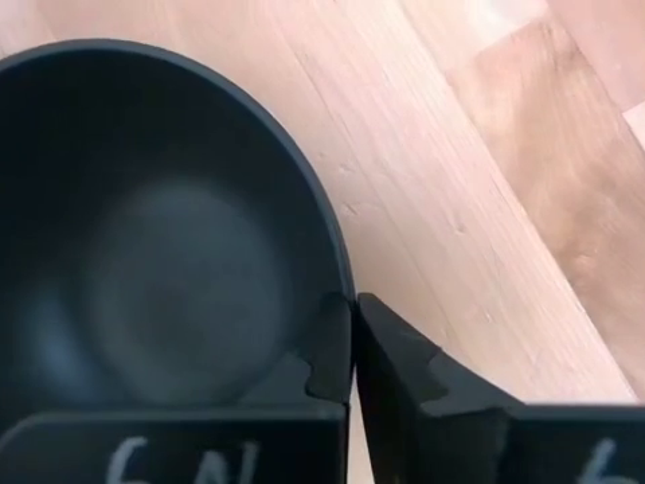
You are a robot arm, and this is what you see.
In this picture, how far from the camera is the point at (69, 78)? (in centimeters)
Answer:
Close to 12 cm.
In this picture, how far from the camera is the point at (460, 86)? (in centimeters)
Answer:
Close to 17 cm.
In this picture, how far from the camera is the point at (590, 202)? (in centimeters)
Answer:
Close to 16 cm.
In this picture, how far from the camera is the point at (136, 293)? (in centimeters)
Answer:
Close to 16 cm.
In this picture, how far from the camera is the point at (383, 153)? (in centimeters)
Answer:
Close to 17 cm.
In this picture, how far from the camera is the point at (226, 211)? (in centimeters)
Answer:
Close to 16 cm.
